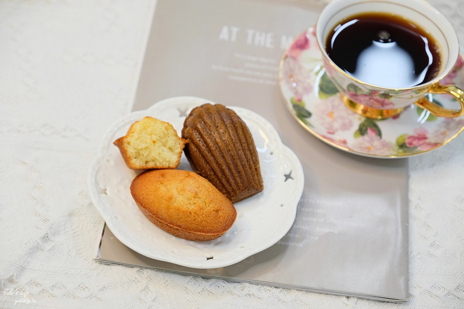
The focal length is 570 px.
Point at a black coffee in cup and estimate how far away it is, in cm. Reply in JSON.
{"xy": [384, 50], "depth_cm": 45.4}
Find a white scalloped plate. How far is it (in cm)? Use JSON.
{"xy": [251, 211], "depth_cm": 42.3}
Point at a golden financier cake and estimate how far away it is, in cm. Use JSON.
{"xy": [183, 204], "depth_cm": 39.5}
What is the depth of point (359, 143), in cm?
45.9
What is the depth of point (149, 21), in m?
0.523
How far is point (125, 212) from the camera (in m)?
0.410
